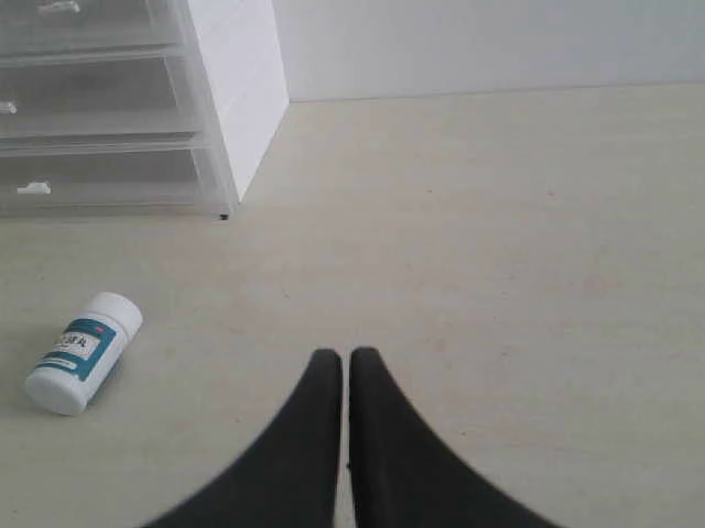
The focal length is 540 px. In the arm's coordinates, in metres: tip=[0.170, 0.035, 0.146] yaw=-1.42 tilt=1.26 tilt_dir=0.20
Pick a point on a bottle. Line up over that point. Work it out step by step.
Bottle: pixel (84, 352)
Going straight down, the gripper lands: below the picture
Offset right in the picture: about -0.176 m
Offset up in the picture: about 0.144 m
Picture right, in the arm's axes = (cos(yaw), sin(yaw)) = (cos(-1.42), sin(-1.42)) = (0.150, -0.989)
Picture up, in the arm's axes = (-sin(yaw), cos(yaw)) = (0.989, 0.150)
Move = offset right * picture right + offset up * picture up = -0.176 * (0.150, -0.989) + 0.144 * (0.989, 0.150) = (0.116, 0.196) m
New position = tip + move = (0.170, 0.035) + (0.116, 0.196) = (0.286, 0.231) m
Length of the move = sqrt(0.116^2 + 0.196^2) = 0.228 m
Lined up already (within 0.02 m)? 0.228 >= 0.02, so no
